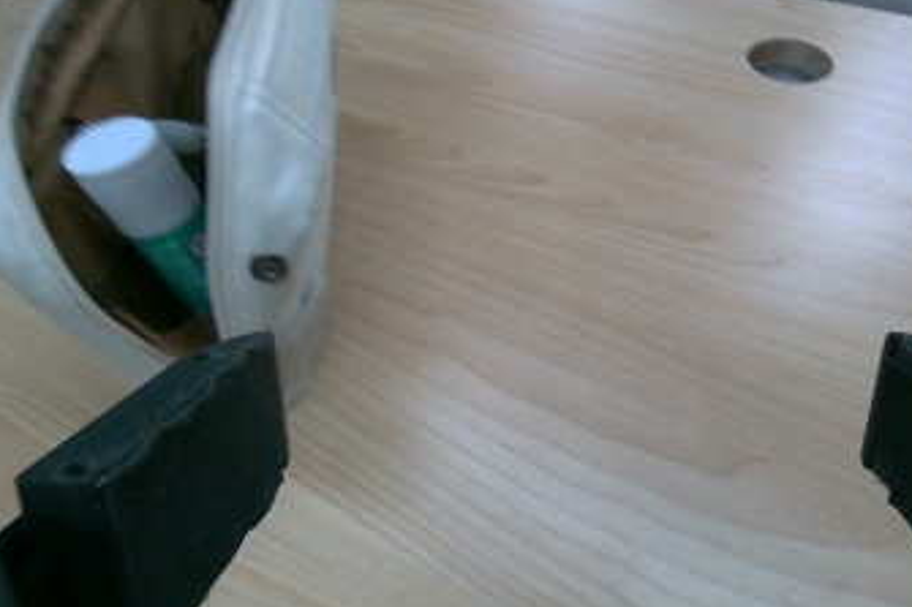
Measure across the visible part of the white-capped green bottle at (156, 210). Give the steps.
Actual size ≈ 2.4 cm
Edges: (128, 236), (189, 181)
Size in the image = √((189 - 128)² + (236 - 181)²) = 82 px
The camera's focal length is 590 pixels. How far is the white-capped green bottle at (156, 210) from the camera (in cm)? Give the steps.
Depth = focal length · actual size / size in the image = 590 · 2.4 / 82 = 17.3 cm
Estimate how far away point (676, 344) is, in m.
0.235
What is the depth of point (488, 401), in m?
0.223
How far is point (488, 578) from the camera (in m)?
0.186
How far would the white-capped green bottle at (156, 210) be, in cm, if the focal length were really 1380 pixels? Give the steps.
Depth = focal length · actual size / size in the image = 1380 · 2.4 / 82 = 40.4 cm
